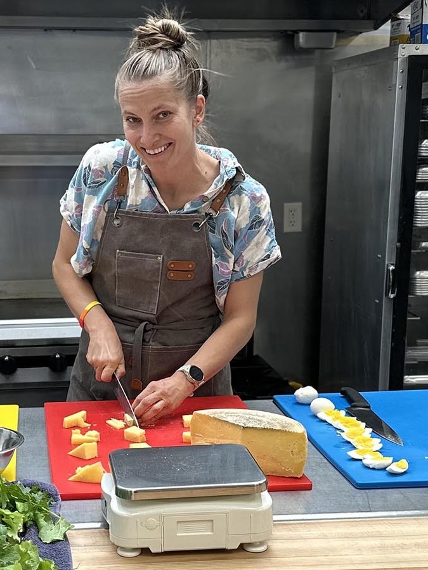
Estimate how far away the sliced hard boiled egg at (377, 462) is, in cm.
183.4
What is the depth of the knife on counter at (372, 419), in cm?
211.9
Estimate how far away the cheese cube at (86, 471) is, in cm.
175.6
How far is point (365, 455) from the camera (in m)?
1.891
